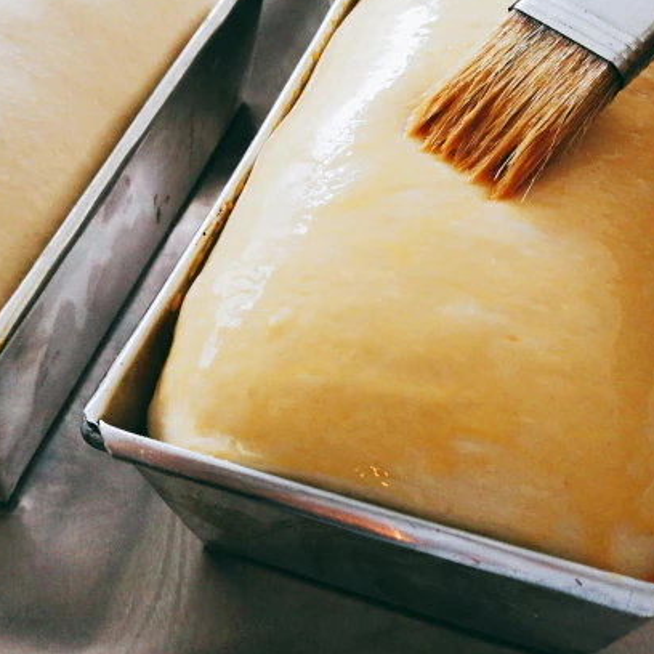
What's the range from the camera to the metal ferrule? 23.0 centimeters.
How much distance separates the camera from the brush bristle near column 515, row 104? 22.5 centimeters.
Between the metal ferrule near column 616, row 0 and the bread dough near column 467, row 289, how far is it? 7.5 centimeters.
